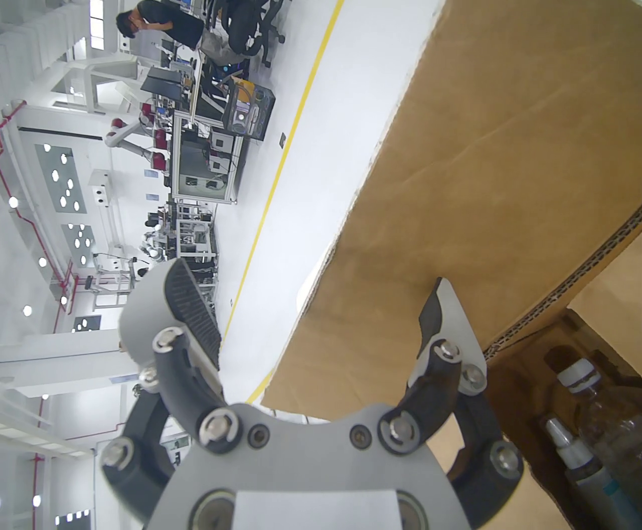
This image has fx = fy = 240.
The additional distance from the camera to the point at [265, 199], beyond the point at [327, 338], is 248 centimetres.
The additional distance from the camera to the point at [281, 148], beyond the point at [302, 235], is 34 centimetres.
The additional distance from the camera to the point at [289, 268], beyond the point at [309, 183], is 30 centimetres.
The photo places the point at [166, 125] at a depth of 316 centimetres.
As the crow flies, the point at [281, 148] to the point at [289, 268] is 115 centimetres.
